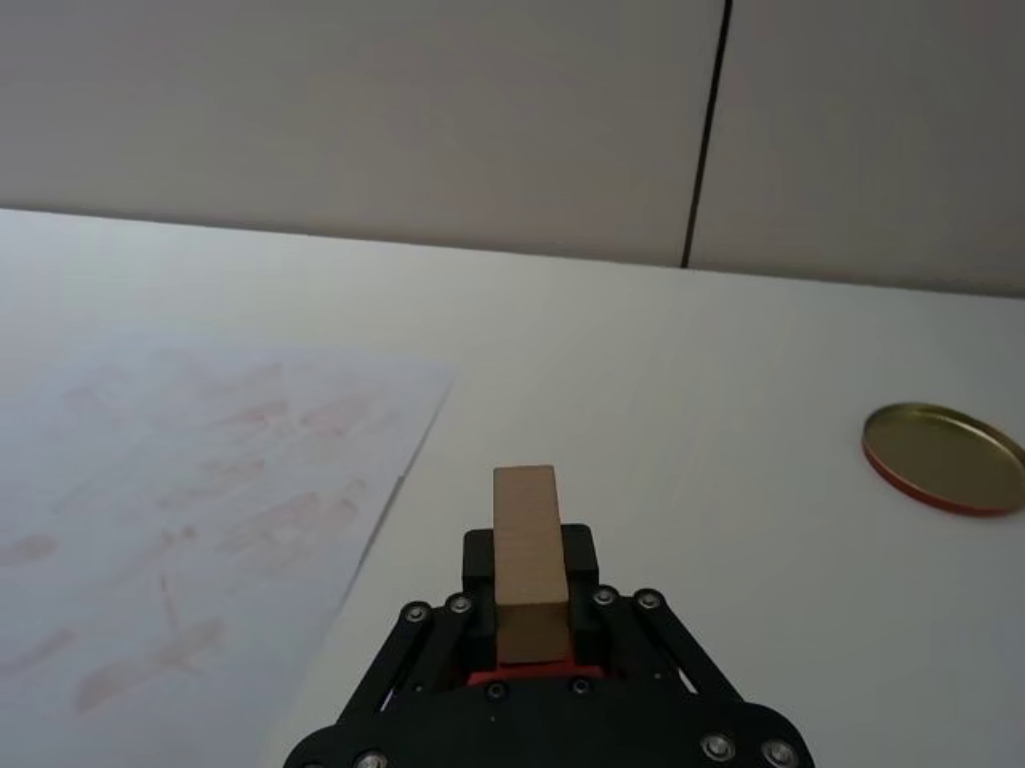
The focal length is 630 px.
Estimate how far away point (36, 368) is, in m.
0.331
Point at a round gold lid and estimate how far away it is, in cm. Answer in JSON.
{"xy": [942, 455], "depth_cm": 27.1}
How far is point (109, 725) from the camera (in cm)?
18.7
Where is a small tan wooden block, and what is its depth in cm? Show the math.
Location: (530, 552)
Endpoints: (527, 465), (535, 662)
Apparent span = √((535 - 527)² + (662 - 465)²) = 197 px
Physical span ≈ 5.1 cm
Distance = focal length × physical span / apparent span = 630 × 5.1 / 197 = 16.3 cm
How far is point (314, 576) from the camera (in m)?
0.228
